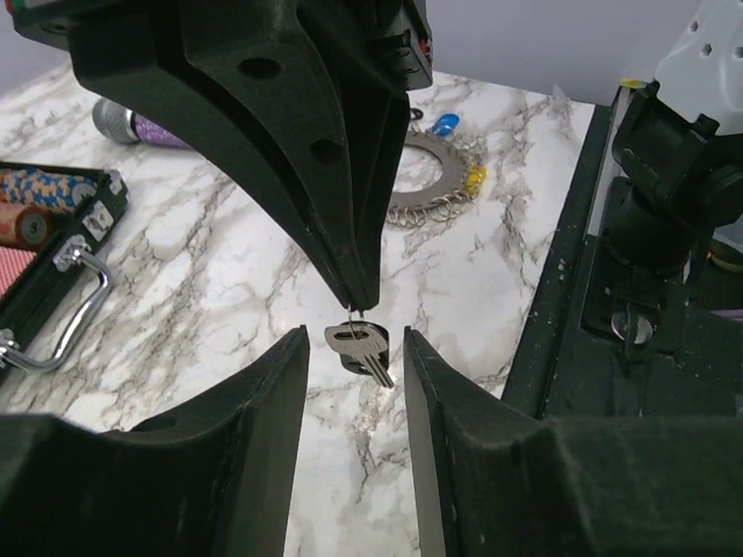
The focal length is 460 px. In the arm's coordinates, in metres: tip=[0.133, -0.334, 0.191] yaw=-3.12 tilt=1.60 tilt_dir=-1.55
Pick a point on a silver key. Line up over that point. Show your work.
Silver key: pixel (356, 339)
Where the gripper would land: (355, 341)
Gap right in the picture ≈ -0.001 m
Gap up in the picture ≈ 0.017 m
Picture right, in the arm's axes = (cos(yaw), sin(yaw)) = (cos(-3.12), sin(-3.12)) = (-1.000, -0.022)
Picture up, in the arm's axes = (-sin(yaw), cos(yaw)) = (0.022, -1.000)
Move = gap right * picture right + gap up * picture up = -0.001 * (-1.000, -0.022) + 0.017 * (0.022, -1.000) = (0.001, -0.017) m
Goal = tip + move = (0.133, -0.334) + (0.001, -0.017) = (0.134, -0.351) m
Distance to move = sqrt(0.001^2 + (-0.017)^2) = 0.017 m
Already lined up (within 0.02 m)? 0.017 < 0.02, so yes
